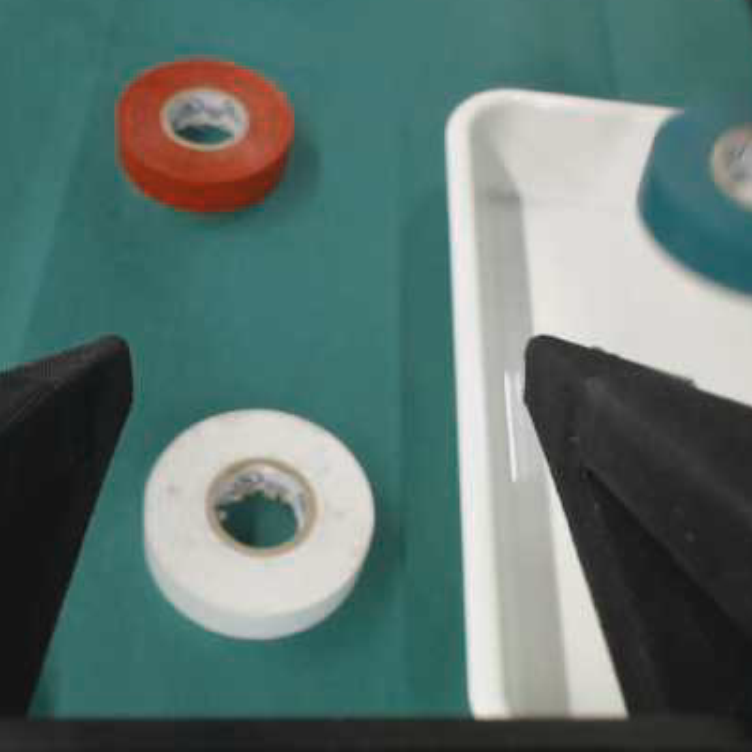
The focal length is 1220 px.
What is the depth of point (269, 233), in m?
0.499
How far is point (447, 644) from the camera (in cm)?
40.2
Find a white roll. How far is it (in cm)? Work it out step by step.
Pixel: (239, 591)
Edges: (145, 525), (372, 525)
Size in the image = 372 − 145 = 227 px
Physical size ≈ 7.5 cm
Depth = focal length × physical size / size in the image = 1220 × 7.5 / 227 = 40.3 cm
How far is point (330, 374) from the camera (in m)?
0.461
